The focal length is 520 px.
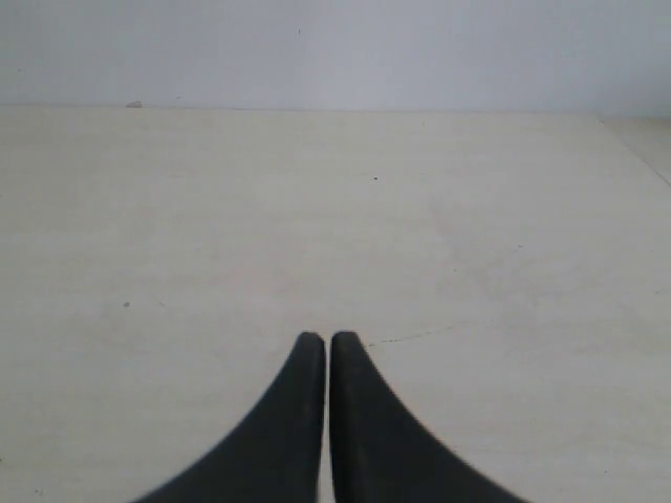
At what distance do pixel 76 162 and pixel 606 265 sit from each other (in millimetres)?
477

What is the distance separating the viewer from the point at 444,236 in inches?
16.82

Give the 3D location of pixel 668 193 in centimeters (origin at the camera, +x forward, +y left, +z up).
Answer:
(49.6, -31.8, 3.6)

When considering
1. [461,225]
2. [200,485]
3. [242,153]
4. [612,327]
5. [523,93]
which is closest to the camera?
[200,485]

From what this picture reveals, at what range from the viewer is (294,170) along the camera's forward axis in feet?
1.662

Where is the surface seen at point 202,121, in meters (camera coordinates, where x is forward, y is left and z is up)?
(0.593, 0.150, 0.126)

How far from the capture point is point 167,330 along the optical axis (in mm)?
333

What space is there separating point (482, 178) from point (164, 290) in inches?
12.41

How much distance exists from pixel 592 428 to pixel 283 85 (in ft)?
1.544

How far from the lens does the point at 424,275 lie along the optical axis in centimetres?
38.6

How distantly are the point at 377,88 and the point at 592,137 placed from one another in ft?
0.821

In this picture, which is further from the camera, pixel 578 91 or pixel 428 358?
pixel 578 91

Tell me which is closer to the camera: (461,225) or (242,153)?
(461,225)

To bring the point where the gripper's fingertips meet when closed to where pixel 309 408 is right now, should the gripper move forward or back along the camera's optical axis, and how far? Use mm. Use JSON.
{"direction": "back", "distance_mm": 37}

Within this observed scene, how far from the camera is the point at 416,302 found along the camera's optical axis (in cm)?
36.2

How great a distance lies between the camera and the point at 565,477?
0.865 ft

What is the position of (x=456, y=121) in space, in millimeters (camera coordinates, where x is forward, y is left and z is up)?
(618, -146, 131)

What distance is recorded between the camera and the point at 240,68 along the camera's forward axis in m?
0.598

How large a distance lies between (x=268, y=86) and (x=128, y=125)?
0.536 ft

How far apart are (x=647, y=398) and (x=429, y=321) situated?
13.2 cm

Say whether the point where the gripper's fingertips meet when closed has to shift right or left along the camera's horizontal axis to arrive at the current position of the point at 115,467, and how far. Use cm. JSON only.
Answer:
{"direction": "left", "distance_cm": 10.8}

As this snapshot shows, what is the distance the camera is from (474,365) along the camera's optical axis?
1.048ft

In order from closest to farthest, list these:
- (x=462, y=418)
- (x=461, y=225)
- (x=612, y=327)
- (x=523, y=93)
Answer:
1. (x=462, y=418)
2. (x=612, y=327)
3. (x=461, y=225)
4. (x=523, y=93)

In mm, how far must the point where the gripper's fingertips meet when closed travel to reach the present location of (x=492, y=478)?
187

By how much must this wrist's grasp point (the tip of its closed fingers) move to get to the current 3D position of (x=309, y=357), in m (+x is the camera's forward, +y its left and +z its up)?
(-0.019, 0.004, 0.007)

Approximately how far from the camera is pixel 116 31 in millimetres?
575

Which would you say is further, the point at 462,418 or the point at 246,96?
the point at 246,96
